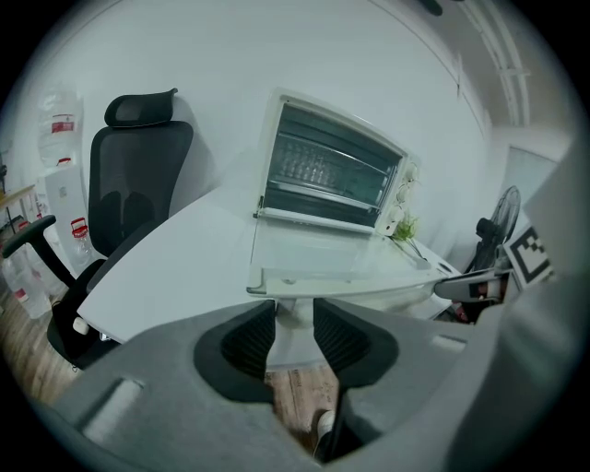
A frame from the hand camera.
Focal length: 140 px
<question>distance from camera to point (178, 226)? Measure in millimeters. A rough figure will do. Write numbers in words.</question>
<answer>Two hundred sixteen millimetres.</answer>
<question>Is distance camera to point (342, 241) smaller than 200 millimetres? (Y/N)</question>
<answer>N.</answer>
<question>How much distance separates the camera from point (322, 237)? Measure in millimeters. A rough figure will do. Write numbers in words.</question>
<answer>Three hundred twenty-one millimetres.</answer>
